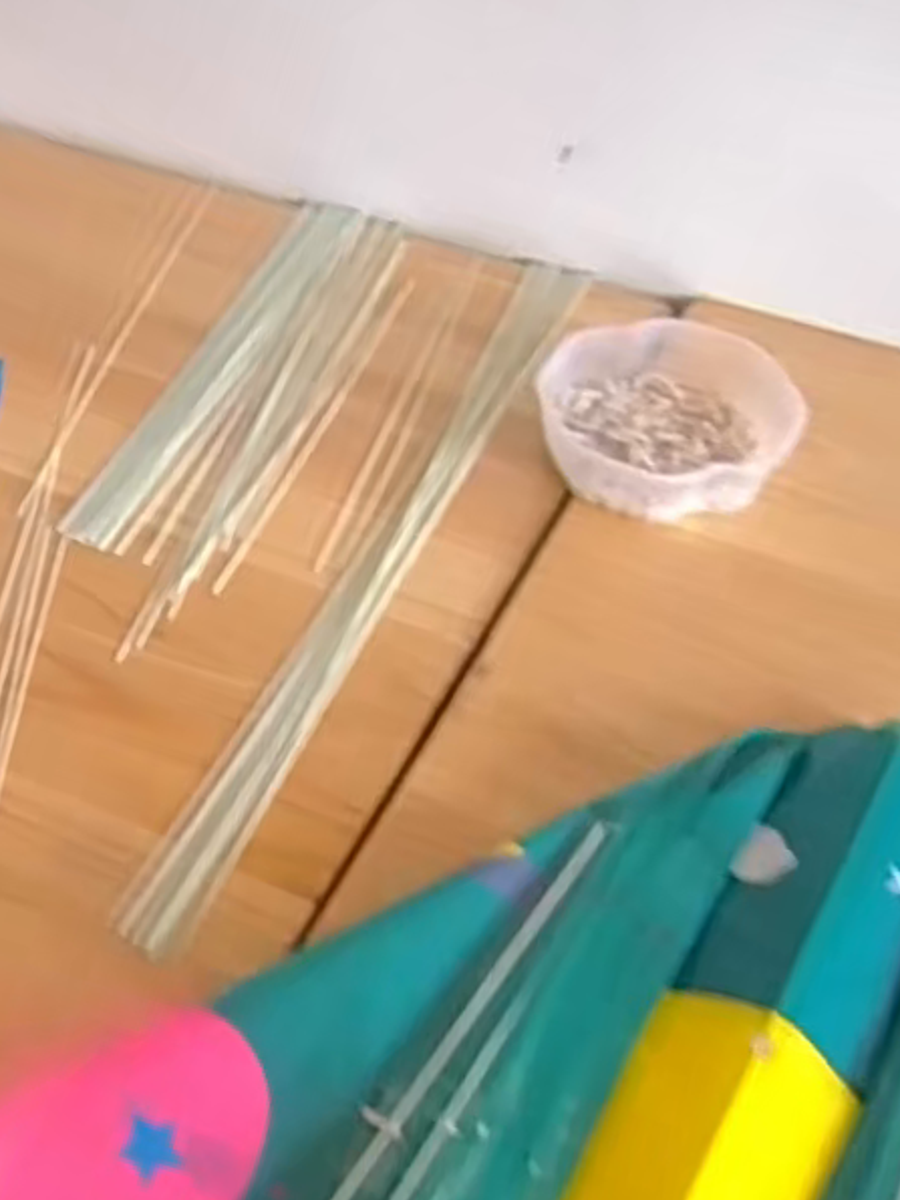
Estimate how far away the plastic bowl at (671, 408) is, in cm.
77.1
